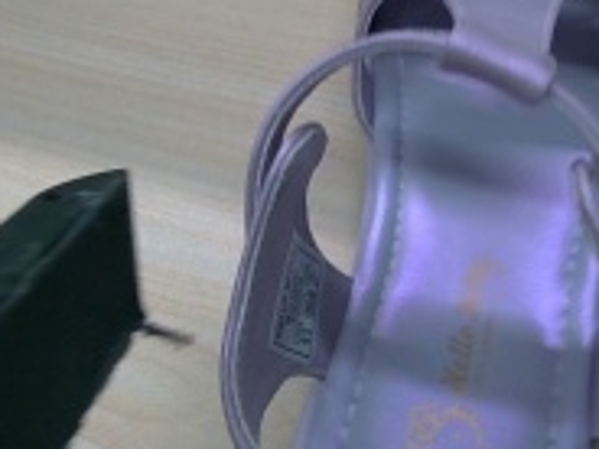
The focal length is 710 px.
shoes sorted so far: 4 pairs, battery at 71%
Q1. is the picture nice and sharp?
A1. no, it's pretty soft and blurry, so the small print is hard to read.

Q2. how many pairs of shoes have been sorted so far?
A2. 4 pairs have been sorted so far.

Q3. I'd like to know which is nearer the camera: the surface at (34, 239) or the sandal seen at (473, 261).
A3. The surface at (34, 239)

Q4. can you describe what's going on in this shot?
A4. a shiny lavender sandal with a thin strap and gold printing on its insole sits on a light wood-look surface. a dark, angular object pokes in from the left edge, with a small thin bit sticking out near it.

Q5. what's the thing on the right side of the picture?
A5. a shiny purple sandal

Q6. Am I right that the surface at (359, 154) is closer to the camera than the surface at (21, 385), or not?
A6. No

